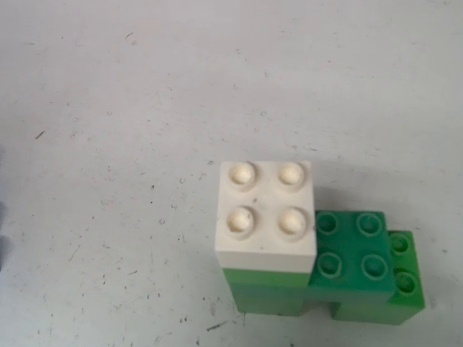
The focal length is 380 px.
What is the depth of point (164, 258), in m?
0.224
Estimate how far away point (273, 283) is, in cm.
14.7
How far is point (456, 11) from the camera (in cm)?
27.4
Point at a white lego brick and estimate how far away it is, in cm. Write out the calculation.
Location: (265, 218)
Edges: (216, 216), (314, 216)
Span in pixels = 314 − 216 = 98 px
Actual span ≈ 3.1 cm
Distance from the camera = focal length × actual span / span in pixels = 380 × 3.1 / 98 = 12.0 cm
